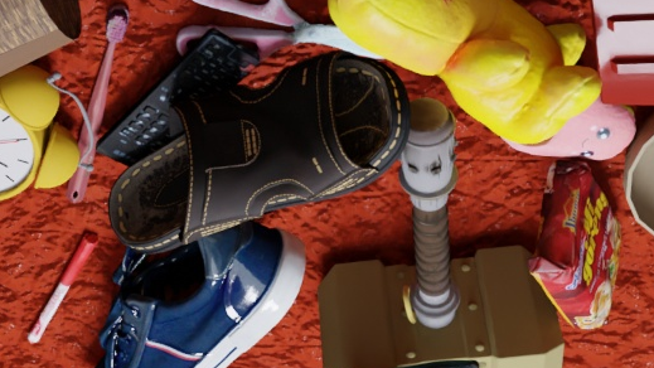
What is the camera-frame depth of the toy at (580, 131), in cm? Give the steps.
Opposite edges: (527, 154), (631, 109)
Real size across the view ~ 8.5 cm
Size in pixels = sqrt((631 - 527)**2 + (154 - 109)**2) = 113 px
Focal length ~ 1160 px
Distance = focal length * real size / size in pixels = 1160 * 8.5 / 113 = 87.3 cm
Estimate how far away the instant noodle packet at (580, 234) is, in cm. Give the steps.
Opposite edges: (588, 163), (561, 315)
Real size across the view ~ 12.0 cm
Size in pixels = sqrt((588 - 561)**2 + (315 - 163)**2) = 154 px
Distance = focal length * real size / size in pixels = 1160 * 12.0 / 154 = 90.4 cm
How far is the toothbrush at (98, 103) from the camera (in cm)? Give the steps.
Opposite edges: (121, 3), (73, 203)
Real size across the view ~ 15.6 cm
Size in pixels = sqrt((121 - 73)**2 + (203 - 3)**2) = 206 px
Distance = focal length * real size / size in pixels = 1160 * 15.6 / 206 = 87.8 cm
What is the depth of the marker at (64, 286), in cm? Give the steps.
Opposite edges: (93, 233), (30, 342)
Real size across the view ~ 10.9 cm
Size in pixels = sqrt((93 - 30)**2 + (342 - 233)**2) = 126 px
Distance = focal length * real size / size in pixels = 1160 * 10.9 / 126 = 100.3 cm
